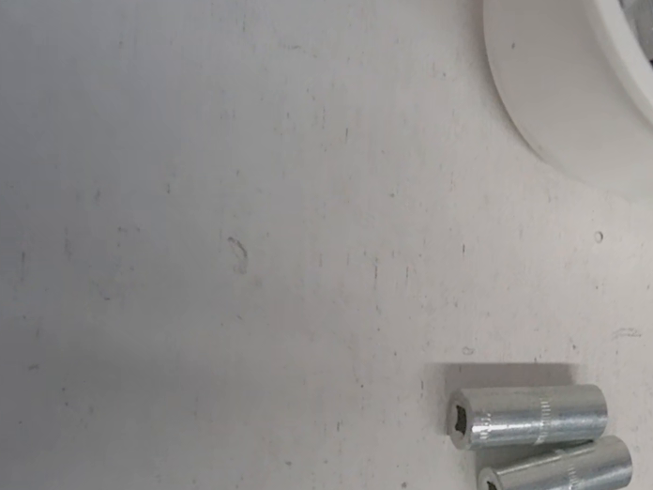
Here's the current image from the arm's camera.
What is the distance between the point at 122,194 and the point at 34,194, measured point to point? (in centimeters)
About 1.7 cm.
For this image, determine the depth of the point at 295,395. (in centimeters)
About 16.7 cm.
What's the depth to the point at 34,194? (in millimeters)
About 161 mm.
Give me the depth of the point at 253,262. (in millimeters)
About 170 mm.
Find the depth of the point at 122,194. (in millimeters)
About 165 mm.
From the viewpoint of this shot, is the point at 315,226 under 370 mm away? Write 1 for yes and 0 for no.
1
